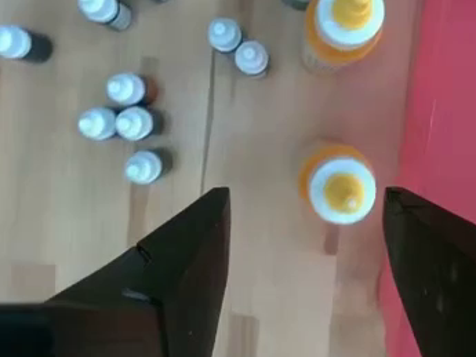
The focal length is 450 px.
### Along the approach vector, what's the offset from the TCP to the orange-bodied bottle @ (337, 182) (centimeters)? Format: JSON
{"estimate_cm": 6.3}

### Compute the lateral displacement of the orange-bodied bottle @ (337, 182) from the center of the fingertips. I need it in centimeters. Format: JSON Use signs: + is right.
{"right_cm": 1.4}

